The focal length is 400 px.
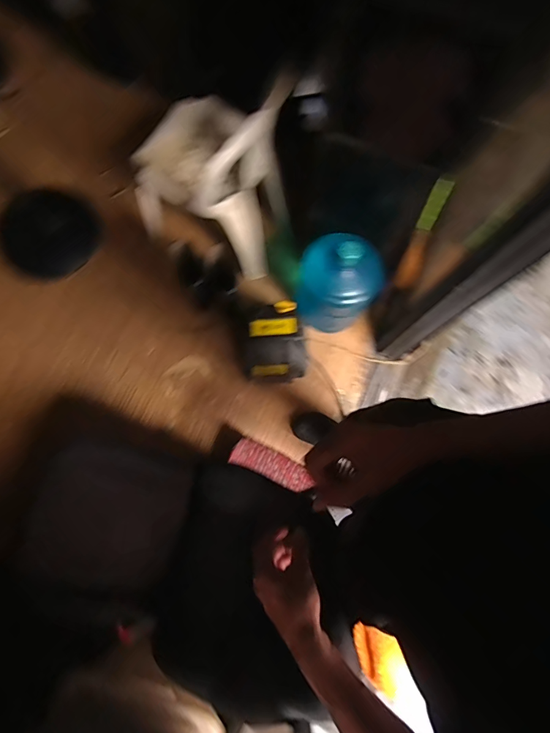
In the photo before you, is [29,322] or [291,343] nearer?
[291,343]

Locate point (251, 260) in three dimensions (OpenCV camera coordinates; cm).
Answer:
(-8.3, -37.4, 140.6)

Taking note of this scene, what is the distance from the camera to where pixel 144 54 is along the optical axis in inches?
62.36

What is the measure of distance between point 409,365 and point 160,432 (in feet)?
3.140

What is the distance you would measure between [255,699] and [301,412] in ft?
2.729

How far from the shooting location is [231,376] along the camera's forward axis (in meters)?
1.465

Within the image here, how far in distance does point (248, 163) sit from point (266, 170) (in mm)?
64

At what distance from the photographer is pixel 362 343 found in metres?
1.516

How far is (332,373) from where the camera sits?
1.547 metres

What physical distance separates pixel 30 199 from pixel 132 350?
0.637m

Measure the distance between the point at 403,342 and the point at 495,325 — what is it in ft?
1.707

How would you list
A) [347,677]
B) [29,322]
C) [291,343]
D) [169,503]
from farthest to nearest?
[29,322] > [291,343] > [169,503] > [347,677]

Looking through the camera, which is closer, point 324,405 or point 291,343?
point 291,343

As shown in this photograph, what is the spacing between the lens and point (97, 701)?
949 millimetres

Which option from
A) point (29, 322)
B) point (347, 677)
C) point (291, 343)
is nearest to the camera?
point (347, 677)

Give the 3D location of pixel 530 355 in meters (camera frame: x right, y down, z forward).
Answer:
(1.007, -0.045, 1.576)

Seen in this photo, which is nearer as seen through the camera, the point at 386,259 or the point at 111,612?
the point at 111,612

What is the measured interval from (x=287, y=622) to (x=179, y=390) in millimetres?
1067

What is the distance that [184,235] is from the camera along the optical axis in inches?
55.23

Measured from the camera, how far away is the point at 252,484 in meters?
1.046

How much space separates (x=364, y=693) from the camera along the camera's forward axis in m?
0.435

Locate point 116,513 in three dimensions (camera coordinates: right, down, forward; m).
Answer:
(-0.387, 0.357, 0.975)

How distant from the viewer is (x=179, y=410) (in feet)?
4.688
